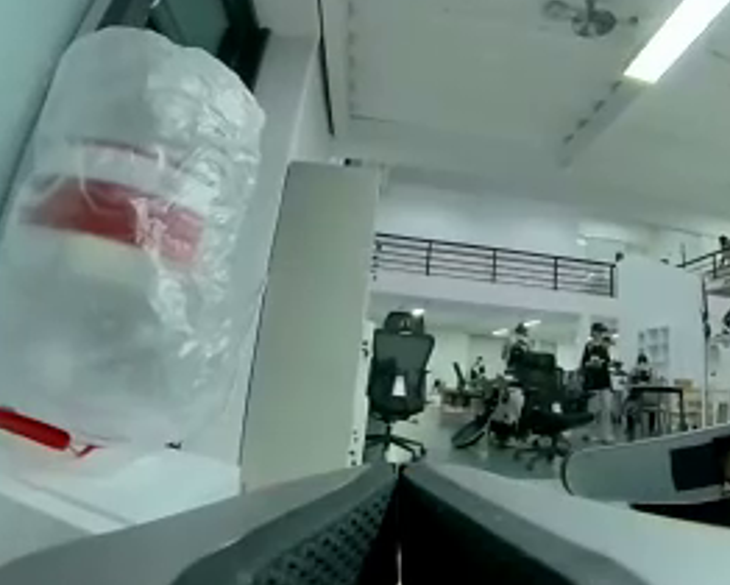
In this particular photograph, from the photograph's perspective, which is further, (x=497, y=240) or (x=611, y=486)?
(x=497, y=240)

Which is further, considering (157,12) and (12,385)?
(157,12)

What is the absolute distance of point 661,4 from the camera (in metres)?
1.675

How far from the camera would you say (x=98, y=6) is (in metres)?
0.860

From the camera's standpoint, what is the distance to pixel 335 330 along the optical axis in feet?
5.797

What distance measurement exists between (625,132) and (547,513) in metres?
3.762

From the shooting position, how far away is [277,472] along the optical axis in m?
1.664

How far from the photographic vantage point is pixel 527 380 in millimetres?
4010

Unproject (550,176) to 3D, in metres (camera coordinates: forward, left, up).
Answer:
(3.464, -1.657, 1.031)

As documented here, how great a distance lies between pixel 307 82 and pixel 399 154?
143.0 centimetres

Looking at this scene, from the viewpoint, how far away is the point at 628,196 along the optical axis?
11.769 ft

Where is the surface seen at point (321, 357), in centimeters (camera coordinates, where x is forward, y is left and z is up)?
(174.8, 18.1, -27.4)

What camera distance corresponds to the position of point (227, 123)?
0.484 metres

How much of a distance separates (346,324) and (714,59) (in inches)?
110.29

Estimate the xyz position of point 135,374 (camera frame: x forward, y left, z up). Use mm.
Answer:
(407, 236, -86)

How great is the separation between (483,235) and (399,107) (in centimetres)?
203.7

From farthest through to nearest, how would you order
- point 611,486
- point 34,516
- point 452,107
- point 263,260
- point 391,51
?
1. point 452,107
2. point 391,51
3. point 263,260
4. point 34,516
5. point 611,486

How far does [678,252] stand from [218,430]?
17.547 ft

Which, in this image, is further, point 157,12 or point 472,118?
point 472,118

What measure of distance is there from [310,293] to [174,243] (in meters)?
1.366

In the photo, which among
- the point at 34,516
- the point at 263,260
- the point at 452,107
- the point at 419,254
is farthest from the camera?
the point at 419,254

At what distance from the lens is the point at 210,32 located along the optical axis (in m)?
1.756

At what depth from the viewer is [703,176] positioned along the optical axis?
330.5cm
